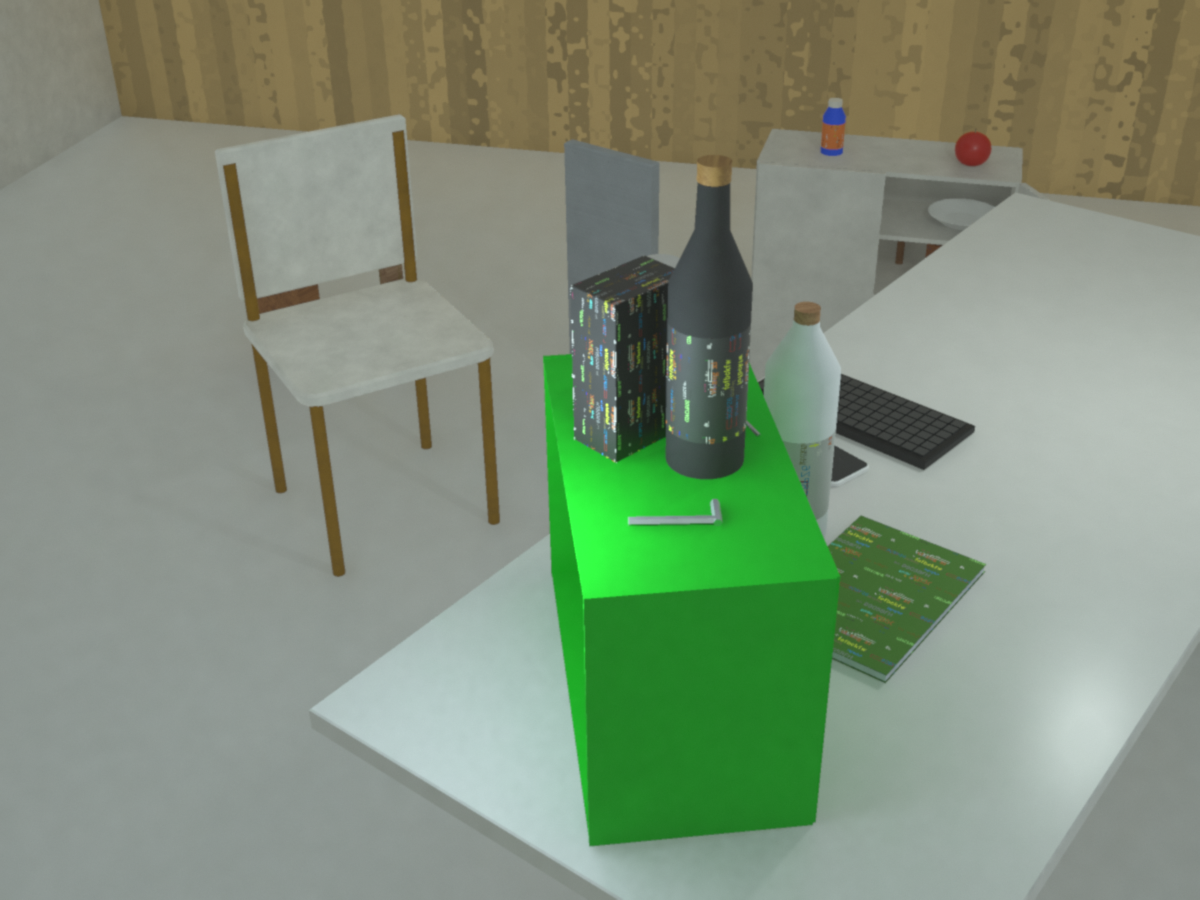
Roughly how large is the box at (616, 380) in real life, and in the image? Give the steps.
Physical span ≈ 18.7 cm
Opposite edges: (612, 460), (623, 264)
Span in the image = √((623 - 612)² + (460 - 264)²) = 196 px
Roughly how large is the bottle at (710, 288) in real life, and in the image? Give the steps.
Physical span ≈ 30.7 cm
Opposite edges: (706, 479), (713, 155)
Span in the image = √((713 - 706)² + (479 - 155)²) = 324 px
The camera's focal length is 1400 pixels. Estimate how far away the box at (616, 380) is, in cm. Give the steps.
Depth = focal length × physical span / span in the image = 1400 × 18.7 / 196 = 133.6 cm
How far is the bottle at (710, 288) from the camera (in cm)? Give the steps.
Depth = focal length × physical span / span in the image = 1400 × 30.7 / 324 = 132.7 cm
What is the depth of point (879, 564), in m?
1.686
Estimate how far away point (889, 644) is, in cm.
156.1
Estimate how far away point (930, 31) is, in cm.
469.5
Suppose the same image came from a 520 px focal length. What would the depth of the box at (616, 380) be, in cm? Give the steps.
Depth = focal length × physical span / span in the image = 520 × 18.7 / 196 = 49.6 cm
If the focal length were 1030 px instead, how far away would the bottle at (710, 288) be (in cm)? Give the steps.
Depth = focal length × physical span / span in the image = 1030 × 30.7 / 324 = 97.6 cm
